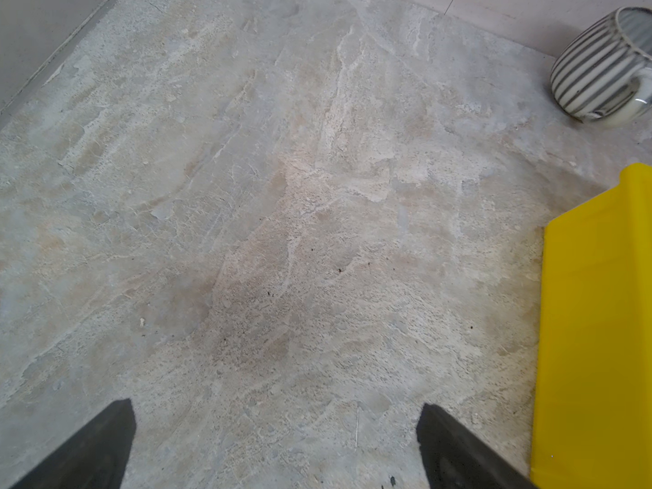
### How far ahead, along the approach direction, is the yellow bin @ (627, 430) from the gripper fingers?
3.1 cm

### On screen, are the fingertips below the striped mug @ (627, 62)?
Yes

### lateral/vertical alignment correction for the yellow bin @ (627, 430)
Right: 17.4 cm, down: 6.6 cm

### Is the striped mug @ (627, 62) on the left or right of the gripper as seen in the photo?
Right

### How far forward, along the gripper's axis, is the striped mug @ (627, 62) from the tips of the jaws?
23.8 cm

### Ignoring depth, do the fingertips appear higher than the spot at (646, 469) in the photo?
Yes

